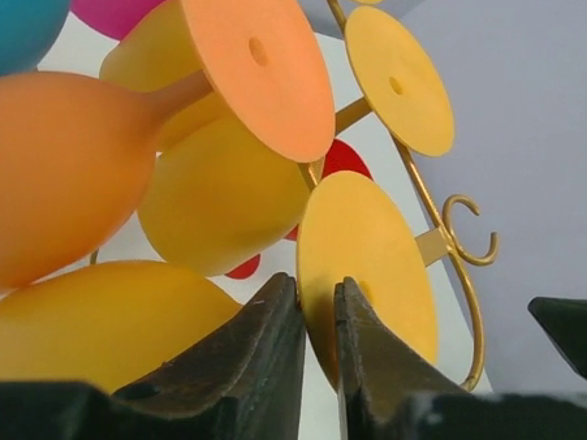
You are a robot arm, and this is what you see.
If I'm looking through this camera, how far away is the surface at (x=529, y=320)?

867 mm.

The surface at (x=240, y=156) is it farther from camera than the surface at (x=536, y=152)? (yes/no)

No.

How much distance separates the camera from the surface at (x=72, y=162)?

192 mm.

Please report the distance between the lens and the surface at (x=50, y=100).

193 mm.

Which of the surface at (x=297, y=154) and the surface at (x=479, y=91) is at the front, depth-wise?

The surface at (x=297, y=154).

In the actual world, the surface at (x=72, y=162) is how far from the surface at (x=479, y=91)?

822 mm.

